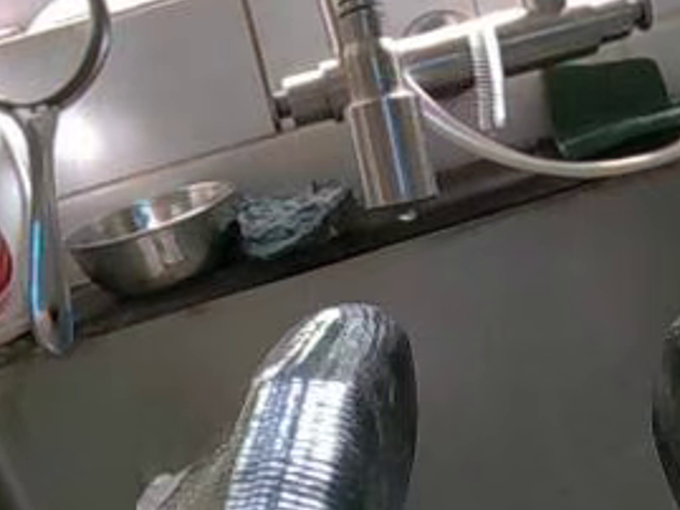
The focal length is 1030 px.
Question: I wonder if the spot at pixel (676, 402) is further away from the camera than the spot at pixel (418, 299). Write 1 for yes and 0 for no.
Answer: 0

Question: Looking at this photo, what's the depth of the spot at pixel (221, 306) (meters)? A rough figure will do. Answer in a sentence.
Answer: The distance between the lens and the spot at pixel (221, 306) is 0.48 m.

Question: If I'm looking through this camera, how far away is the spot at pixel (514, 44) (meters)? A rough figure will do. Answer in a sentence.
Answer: Measured from the camera, the spot at pixel (514, 44) is 0.48 m away.

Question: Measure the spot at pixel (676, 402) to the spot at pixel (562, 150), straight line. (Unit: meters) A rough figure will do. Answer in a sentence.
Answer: The distance separating the spot at pixel (676, 402) and the spot at pixel (562, 150) is roughly 0.41 m.

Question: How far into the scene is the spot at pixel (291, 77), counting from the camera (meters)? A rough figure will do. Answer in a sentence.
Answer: The camera sees the spot at pixel (291, 77) at a depth of 0.49 m.

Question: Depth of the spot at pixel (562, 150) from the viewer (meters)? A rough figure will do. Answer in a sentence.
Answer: The spot at pixel (562, 150) is at a depth of 0.49 m.

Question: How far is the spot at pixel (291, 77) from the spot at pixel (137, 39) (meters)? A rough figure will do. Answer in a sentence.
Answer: distance from the spot at pixel (291, 77) to the spot at pixel (137, 39) is roughly 0.08 m

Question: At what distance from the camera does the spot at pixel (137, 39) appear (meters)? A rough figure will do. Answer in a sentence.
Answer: Measured from the camera, the spot at pixel (137, 39) is 0.51 m away.

